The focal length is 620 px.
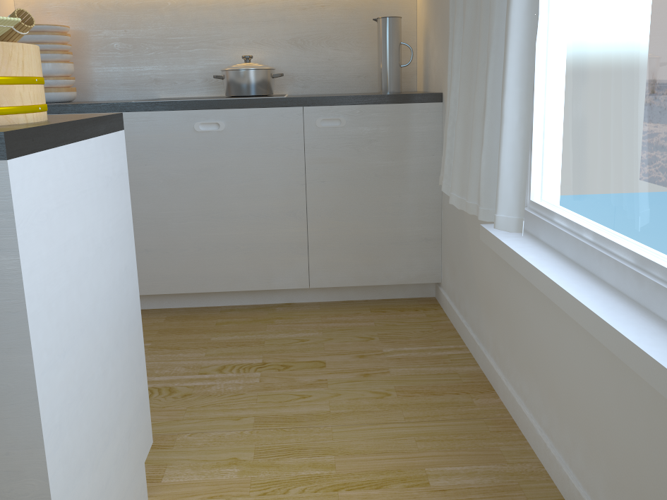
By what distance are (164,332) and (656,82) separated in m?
2.06

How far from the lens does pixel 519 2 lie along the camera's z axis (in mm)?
1506

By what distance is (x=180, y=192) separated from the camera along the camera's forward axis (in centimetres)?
269

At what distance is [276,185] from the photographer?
270 centimetres

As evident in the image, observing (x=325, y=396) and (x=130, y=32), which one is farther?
(x=130, y=32)

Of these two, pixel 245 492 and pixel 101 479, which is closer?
pixel 101 479

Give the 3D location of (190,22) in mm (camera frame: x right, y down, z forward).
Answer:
(-716, -1139, 3059)

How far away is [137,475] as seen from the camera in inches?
59.2

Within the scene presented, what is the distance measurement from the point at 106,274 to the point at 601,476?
3.71 feet

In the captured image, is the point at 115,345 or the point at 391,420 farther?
the point at 391,420

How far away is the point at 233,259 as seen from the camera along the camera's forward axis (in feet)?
9.12

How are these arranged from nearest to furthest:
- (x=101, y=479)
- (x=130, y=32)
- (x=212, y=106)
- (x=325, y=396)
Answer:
1. (x=101, y=479)
2. (x=325, y=396)
3. (x=212, y=106)
4. (x=130, y=32)

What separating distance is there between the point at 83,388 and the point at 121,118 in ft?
2.02

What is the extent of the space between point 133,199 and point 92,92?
0.81 metres

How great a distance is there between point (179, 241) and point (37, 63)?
167 centimetres

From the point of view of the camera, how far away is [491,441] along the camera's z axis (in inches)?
71.0

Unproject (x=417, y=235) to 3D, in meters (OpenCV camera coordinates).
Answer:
(0.38, -0.06, 2.80)

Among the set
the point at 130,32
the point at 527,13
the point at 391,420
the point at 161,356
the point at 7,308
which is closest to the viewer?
the point at 7,308

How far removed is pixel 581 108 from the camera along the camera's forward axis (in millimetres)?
1557

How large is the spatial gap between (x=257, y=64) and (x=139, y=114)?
25.2 inches

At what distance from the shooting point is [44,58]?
2815 mm

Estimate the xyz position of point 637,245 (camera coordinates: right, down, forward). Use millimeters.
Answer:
(646, -10, 1340)

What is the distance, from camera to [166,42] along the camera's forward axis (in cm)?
308
